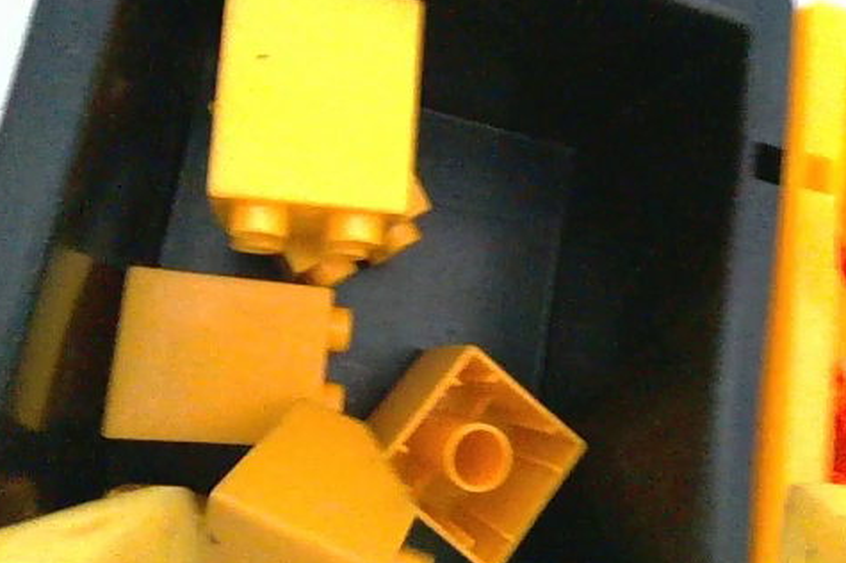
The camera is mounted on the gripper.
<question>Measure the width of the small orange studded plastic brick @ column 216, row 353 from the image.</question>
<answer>~38 millimeters</answer>
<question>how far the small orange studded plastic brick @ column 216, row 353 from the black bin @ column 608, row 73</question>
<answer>~99 millimeters</answer>
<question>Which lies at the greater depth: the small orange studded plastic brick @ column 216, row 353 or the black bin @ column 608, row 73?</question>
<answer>The black bin</answer>
